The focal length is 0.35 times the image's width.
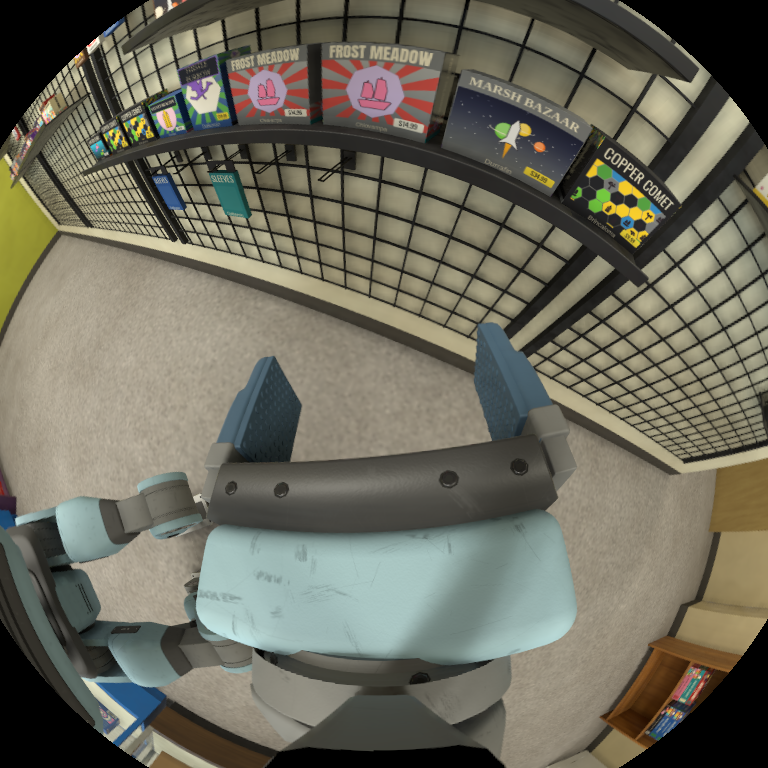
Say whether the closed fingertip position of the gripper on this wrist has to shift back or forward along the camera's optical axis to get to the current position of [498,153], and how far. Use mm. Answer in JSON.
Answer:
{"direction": "forward", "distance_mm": 80}

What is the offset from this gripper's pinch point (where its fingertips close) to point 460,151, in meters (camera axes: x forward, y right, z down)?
(0.099, 0.093, -0.269)

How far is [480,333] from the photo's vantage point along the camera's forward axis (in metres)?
0.111

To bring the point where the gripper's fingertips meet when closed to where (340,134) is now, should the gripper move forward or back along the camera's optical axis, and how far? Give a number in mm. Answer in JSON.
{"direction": "forward", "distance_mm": 77}

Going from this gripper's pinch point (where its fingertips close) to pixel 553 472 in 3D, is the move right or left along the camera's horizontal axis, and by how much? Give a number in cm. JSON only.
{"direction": "right", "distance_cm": 4.9}

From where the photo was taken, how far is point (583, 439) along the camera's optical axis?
3.358ft

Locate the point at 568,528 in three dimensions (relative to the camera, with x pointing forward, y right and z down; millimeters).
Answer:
(895, 824, 646)

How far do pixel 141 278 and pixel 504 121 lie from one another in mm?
1845

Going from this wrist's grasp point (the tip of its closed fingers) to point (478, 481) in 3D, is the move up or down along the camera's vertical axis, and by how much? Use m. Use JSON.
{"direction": "down", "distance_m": 0.030}

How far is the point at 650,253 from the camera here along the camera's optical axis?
10.86 inches

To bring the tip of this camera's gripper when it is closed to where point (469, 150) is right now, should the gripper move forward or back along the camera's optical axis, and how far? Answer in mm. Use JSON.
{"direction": "forward", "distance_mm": 93}

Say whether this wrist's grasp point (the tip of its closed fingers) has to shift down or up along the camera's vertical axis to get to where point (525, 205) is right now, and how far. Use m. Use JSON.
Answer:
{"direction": "up", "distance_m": 0.182}

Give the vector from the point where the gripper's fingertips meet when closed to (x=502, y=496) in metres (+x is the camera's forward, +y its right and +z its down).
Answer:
(-0.077, 0.030, 0.033)

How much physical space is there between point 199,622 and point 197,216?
1239 millimetres

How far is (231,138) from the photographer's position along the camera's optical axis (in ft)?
0.732

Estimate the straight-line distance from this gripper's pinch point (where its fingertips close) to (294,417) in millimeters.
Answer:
51

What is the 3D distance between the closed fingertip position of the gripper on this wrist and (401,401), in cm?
87.5

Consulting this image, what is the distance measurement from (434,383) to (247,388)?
0.960 meters

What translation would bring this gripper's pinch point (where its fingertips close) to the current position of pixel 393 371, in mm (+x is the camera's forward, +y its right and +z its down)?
(901, 39, -40)

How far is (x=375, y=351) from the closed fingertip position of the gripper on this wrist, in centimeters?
92.7
